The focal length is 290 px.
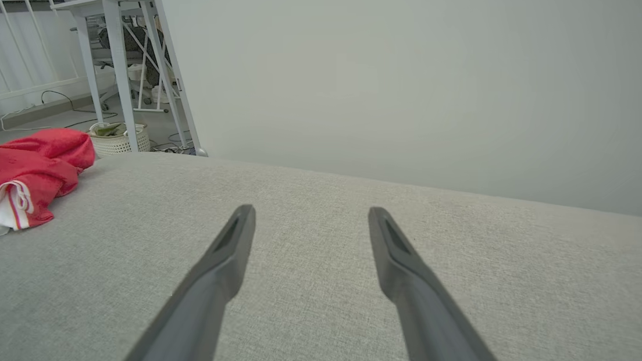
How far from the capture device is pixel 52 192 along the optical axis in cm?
37.5

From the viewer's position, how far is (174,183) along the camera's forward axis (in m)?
0.429

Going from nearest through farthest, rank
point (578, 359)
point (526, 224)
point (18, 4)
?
1. point (578, 359)
2. point (526, 224)
3. point (18, 4)

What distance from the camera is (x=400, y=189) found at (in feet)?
1.369

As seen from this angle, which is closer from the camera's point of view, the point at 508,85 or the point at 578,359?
the point at 578,359

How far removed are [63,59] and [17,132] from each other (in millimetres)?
847

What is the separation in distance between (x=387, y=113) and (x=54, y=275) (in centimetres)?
57.4

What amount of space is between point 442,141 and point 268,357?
50.8cm

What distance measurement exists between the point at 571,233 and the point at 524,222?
4.4 centimetres

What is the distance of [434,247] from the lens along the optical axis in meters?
0.296

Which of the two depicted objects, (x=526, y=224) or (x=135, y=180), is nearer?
(x=526, y=224)

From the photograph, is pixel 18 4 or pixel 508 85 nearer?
pixel 508 85

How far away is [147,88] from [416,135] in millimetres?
2583

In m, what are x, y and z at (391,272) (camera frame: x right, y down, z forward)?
(0.020, 0.027, 0.083)

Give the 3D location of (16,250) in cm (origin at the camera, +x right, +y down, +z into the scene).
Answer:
(-36.5, 8.4, 30.3)

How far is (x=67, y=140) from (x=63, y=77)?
9.502ft

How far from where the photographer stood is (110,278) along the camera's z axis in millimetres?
263

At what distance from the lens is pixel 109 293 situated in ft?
0.816

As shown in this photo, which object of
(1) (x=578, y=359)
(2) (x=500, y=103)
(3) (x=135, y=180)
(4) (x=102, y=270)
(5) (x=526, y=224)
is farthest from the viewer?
(2) (x=500, y=103)

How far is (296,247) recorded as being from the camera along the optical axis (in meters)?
0.295

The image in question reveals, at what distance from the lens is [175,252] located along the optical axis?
29.2 cm

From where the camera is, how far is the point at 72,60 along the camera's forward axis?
2440 millimetres

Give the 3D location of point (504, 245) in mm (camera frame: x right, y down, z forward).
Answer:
(189, 67, 303)
